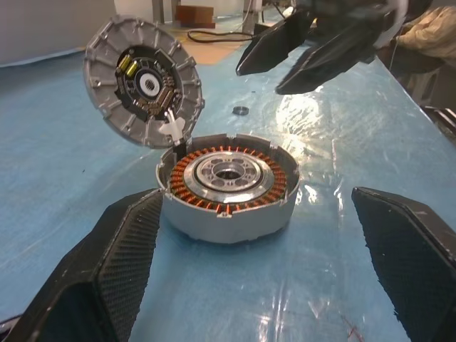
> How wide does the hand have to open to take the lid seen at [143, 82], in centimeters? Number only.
8.7
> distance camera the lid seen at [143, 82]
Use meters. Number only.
0.192
